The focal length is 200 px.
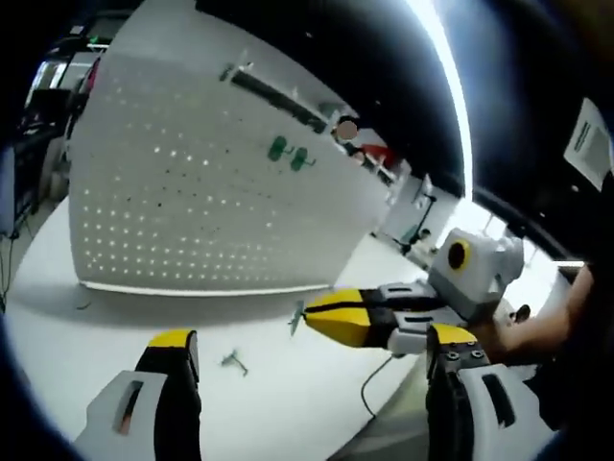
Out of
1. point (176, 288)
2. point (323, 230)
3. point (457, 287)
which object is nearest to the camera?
point (457, 287)

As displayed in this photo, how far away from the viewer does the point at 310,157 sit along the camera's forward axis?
0.360 m

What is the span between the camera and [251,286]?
1.454 ft

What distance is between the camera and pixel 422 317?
0.134 m

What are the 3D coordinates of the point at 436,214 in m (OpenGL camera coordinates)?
(3.363, 0.535, -4.651)

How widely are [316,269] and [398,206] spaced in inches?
198.61

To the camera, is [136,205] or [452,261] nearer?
[452,261]

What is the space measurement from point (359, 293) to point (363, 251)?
1.191 meters

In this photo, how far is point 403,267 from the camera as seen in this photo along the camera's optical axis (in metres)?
1.461

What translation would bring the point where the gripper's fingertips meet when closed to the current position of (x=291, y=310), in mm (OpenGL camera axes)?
(-43, -132, -341)

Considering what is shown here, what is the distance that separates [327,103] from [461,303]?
12.093ft

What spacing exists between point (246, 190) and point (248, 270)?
6.93 inches

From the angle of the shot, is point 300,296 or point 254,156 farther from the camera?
point 300,296

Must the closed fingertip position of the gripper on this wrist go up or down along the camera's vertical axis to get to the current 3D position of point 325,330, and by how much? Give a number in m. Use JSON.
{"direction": "down", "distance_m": 0.021}

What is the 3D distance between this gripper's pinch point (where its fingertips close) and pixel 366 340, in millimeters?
53

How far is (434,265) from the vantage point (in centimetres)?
17.6

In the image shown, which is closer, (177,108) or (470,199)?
(177,108)

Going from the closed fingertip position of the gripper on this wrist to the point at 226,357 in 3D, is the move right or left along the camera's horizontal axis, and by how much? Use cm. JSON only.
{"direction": "left", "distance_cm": 13.3}

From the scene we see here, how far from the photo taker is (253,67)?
6.597 feet

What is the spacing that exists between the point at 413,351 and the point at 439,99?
10.582 ft

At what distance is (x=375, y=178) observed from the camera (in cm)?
51.7

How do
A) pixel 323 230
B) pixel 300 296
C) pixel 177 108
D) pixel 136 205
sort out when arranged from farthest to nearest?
pixel 300 296 → pixel 323 230 → pixel 136 205 → pixel 177 108

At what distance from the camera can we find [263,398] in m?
0.228

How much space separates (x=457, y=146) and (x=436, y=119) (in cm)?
79.0

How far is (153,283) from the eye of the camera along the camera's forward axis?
283mm

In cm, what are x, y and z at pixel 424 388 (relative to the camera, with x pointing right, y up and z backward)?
(29.7, -39.9, -35.3)

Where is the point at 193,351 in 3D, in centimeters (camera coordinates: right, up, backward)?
(-6.3, -6.2, -8.3)
